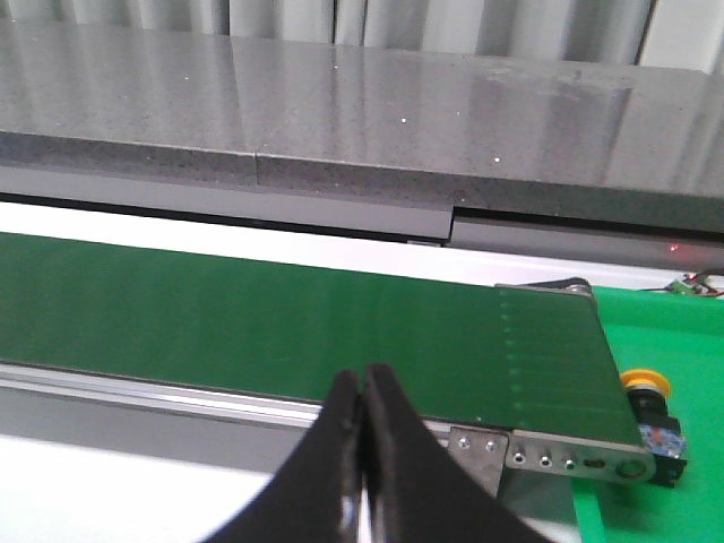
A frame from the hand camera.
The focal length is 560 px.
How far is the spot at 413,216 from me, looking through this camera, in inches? roughly 25.1 in
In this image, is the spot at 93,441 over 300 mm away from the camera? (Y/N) Y
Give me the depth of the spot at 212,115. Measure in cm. roughly 71.8 cm
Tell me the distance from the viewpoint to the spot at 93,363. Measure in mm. roughly 363 mm
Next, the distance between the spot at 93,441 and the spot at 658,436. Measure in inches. roughly 15.3 in
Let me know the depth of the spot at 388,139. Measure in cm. roughly 67.0 cm
